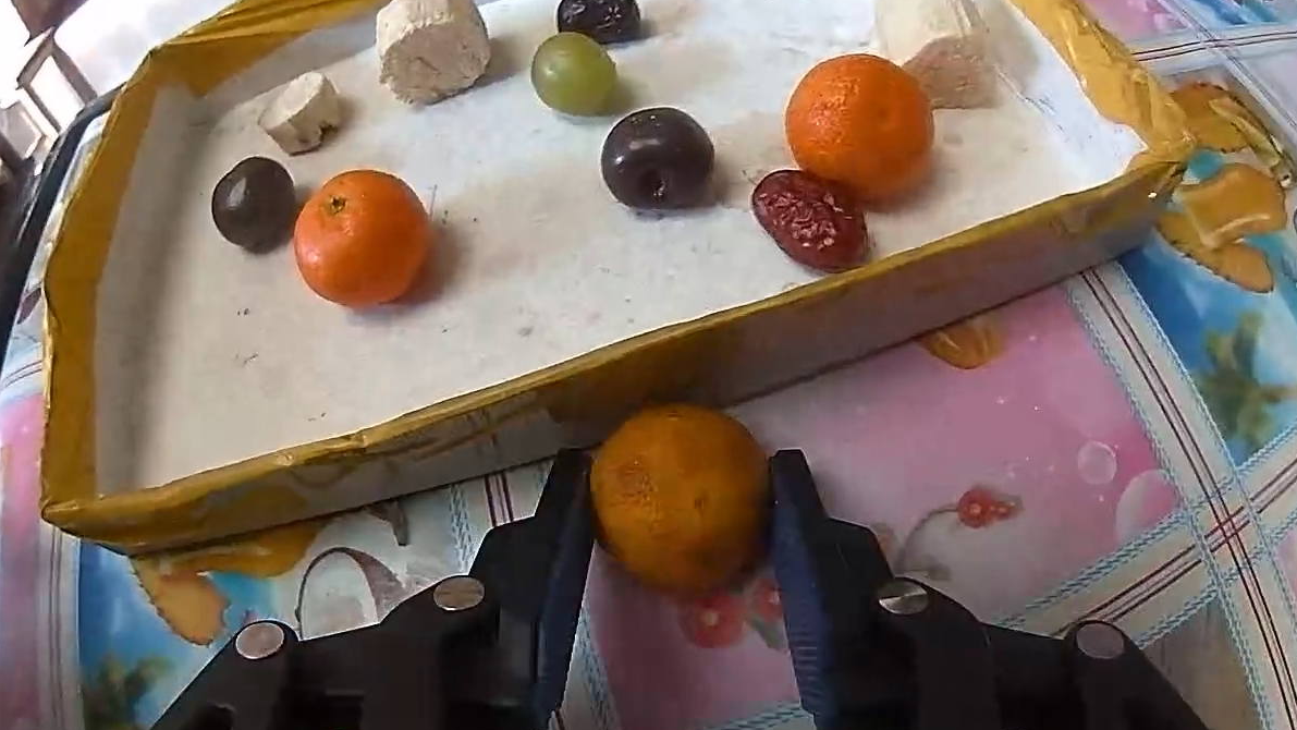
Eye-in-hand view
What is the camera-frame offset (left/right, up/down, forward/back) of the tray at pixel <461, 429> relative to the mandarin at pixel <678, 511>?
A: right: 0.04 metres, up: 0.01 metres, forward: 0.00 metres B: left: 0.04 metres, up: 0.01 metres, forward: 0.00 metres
B
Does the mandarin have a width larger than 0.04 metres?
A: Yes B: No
B
